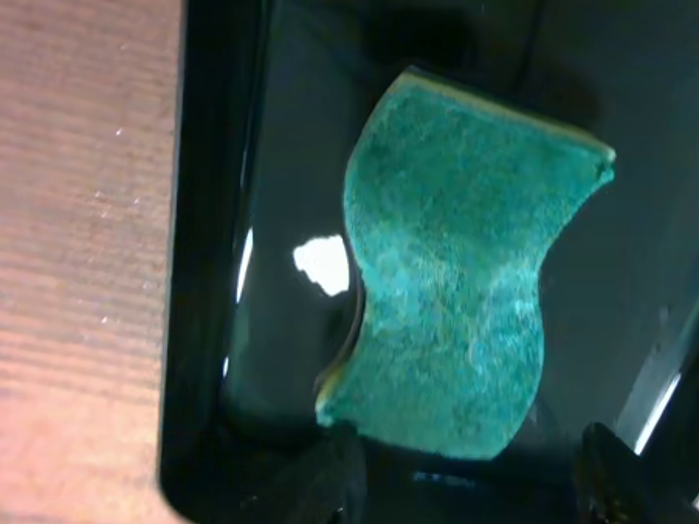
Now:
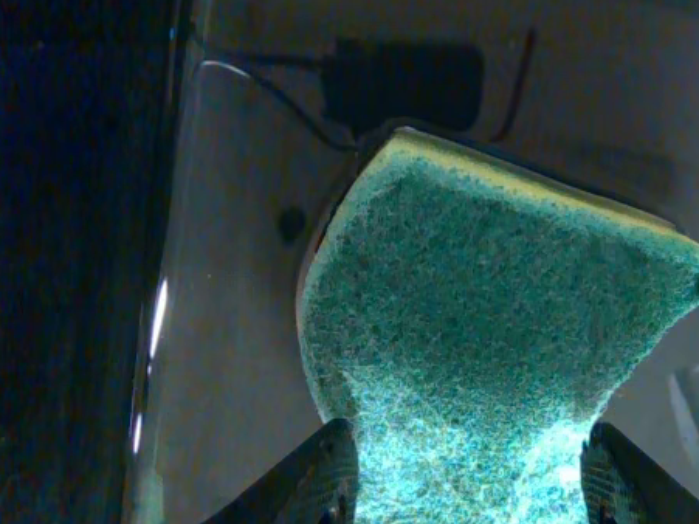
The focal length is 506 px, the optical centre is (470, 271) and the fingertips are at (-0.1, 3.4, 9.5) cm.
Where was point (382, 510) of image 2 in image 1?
[396, 326]
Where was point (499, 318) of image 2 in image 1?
[469, 189]
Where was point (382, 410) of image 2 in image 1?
[396, 252]
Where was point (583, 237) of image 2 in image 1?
[520, 138]
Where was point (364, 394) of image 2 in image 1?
[385, 241]
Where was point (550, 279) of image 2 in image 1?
[500, 164]
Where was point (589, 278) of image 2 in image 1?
[525, 164]
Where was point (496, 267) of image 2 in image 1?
[466, 155]
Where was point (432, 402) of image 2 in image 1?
[428, 245]
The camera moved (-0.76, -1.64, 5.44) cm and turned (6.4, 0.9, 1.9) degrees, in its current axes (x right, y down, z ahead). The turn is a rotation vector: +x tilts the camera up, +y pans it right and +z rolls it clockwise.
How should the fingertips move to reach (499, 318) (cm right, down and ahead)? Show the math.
Same point in image 1: (469, 189)
Lens distortion: small
Corrected for the turn = (469, 189) rotated by (-6.4, -0.9, -1.9) degrees = (459, 246)
Disparity in y = 246 - 318 = -72 px
Pixels from centre = 246 - 271 = -25 px
Depth = (focal length * move down - pixels from centre * move ahead) / disparity = (506 * (-1.64) - (-25) * 5.44) / (-72) = (-829.84 - (-136)) / (-72) = -693.84 / (-72) = 9.6 cm
Right of the camera = (x - centre x) * depth / focal length = (499 - 470) * 9.6 / 506 = 0.6 cm
Down from the camera = (y - centre y) * depth / focal length = (318 - 271) * 9.6 / 506 = 0.9 cm
Offset = (right, down, depth) - fingertips = (0.6, 0.9, 9.6) - (-0.1, 3.4, 9.5) = (0.7, -2.5, 0.1) cm
Would closing now pinch that exact spot? no
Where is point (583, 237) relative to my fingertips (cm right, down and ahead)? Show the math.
Same point in image 1: (520, 138)
Lens distortion: small
Corrected for the turn = (520, 138) rotated by (-6.4, -0.9, -1.9) degrees = (508, 196)
Disparity in x = 508 - 583 = -75 px
Pixels from centre = 508 - 470 = 38 px
Depth = (focal length * move right - pixels from centre * move ahead) / disparity = (506 * (-0.76) - 38 * 5.44) / (-75) = (-384.56 - 206.72) / (-75) = -591.28 / (-75) = 7.9 cm
Right of the camera = (x - centre x) * depth / focal length = (583 - 470) * 7.9 / 506 = 1.8 cm
Down from the camera = (y - centre y) * depth / focal length = (237 - 271) * 7.9 / 506 = -0.5 cm
Offset = (right, down, depth) - fingertips = (1.8, -0.5, 7.9) - (-0.1, 3.4, 9.5) = (1.9, -3.9, -1.6) cm
Would closing now pinch that exact spot? no
